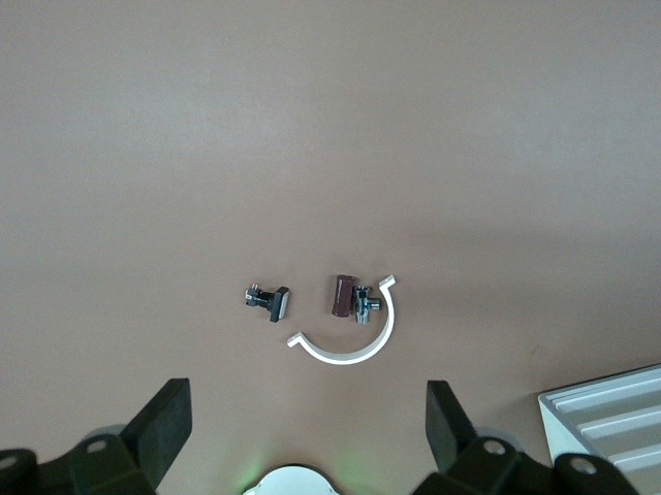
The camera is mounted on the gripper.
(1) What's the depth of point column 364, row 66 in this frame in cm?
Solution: 56.6 cm
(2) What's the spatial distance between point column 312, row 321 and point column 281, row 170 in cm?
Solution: 24.3 cm
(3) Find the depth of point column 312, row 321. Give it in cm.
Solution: 64.8 cm
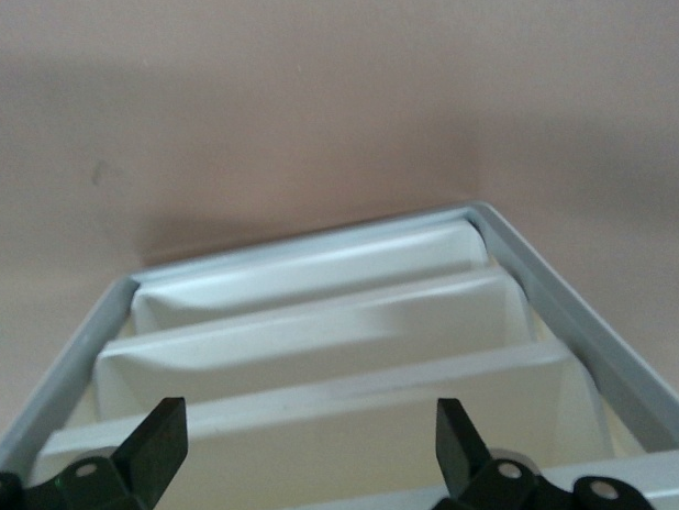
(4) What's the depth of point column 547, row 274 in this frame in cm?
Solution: 23.2 cm
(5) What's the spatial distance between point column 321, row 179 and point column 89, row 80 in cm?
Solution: 15.8 cm
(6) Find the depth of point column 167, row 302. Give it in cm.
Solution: 31.6 cm
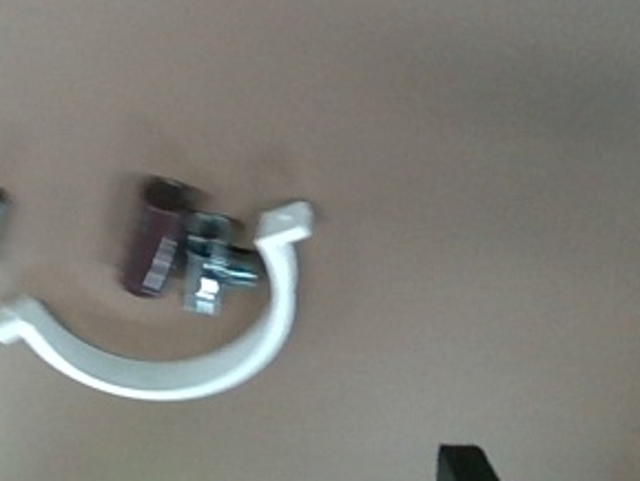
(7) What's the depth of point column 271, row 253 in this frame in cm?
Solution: 45.2 cm
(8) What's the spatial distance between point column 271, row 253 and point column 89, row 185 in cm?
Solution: 10.4 cm
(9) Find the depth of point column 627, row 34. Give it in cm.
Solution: 40.8 cm
